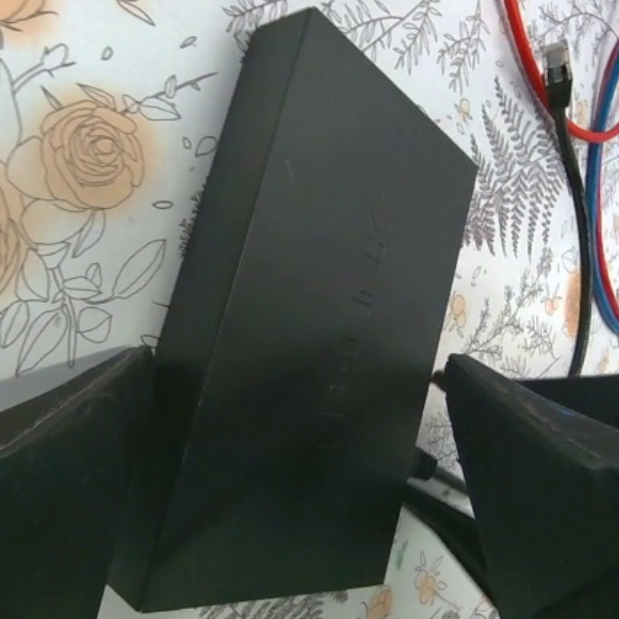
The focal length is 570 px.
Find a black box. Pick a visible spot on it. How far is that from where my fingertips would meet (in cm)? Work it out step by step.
Where the fingertips would meet: pixel (295, 366), depth: about 14.9 cm
Black box: pixel (298, 346), depth: about 15.5 cm
Forward = object depth - fingertip depth = 15.5 - 14.9 = 0.6 cm
Right of the fingertips: about 0.1 cm
Down from the fingertips: about -0.5 cm
Total distance = sqrt(forward^2 + right^2 + down^2) = sqrt(0.6^2 + 0.1^2 + (-0.5)^2) = 0.8 cm
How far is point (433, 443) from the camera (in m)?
0.261
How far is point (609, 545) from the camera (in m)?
0.072
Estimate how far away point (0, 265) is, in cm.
12.6
